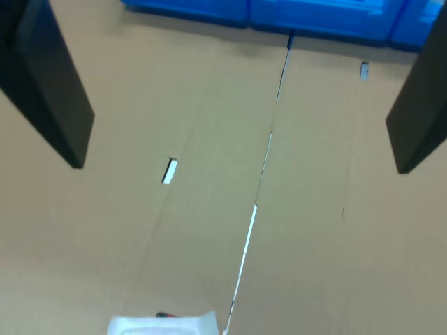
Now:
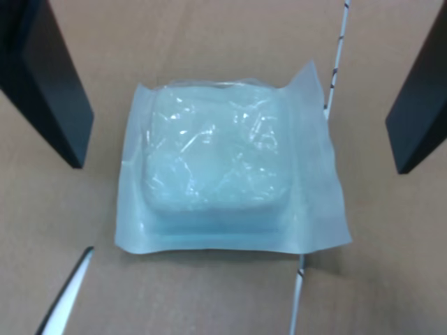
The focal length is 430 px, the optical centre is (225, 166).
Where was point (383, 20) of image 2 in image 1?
[264, 268]
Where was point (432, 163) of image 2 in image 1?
out of view
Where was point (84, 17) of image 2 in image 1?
[80, 256]
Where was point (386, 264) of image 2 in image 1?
out of view
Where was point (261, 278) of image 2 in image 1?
out of view
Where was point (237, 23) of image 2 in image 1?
[177, 265]
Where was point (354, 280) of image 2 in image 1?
out of view
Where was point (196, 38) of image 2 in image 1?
[151, 276]
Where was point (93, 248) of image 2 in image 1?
out of view
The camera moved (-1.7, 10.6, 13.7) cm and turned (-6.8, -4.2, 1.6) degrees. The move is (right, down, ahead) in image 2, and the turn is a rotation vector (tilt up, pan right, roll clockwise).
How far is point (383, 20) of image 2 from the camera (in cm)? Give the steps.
In image 1: (264, 268)
Lens distortion: small
With the camera's turn undone = (264, 268) rotated by (6.8, 4.2, -1.6) degrees = (297, 214)
Parallax in y = 214 − 20 = 194 px
Pixels from centre = 214 − 166 = 48 px
Depth = (focal length × move down − pixels from centre × move ahead) / parallax = (430 × 10.6 − 48 × 13.7) / 194 = (4558 − 657.6) / 194 = 3900.4 / 194 = 20.1 cm
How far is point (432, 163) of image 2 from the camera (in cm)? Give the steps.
In image 1: out of view, so can't triangulate
Estimated depth ≈ 16.7 cm
